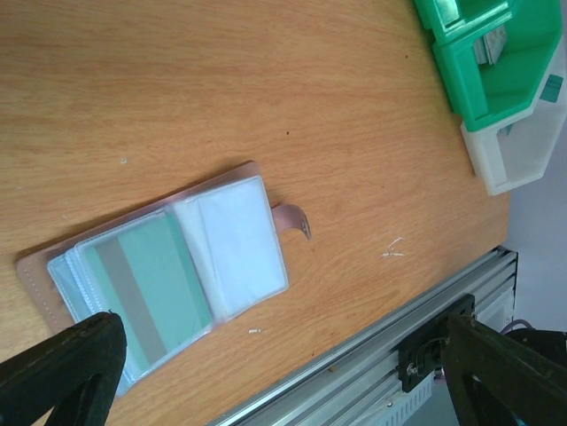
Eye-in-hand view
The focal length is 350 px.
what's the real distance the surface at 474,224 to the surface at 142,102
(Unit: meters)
0.512 meters.

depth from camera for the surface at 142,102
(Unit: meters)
0.204 meters.

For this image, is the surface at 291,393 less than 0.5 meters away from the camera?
Yes.

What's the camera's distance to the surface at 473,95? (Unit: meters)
0.391 meters.

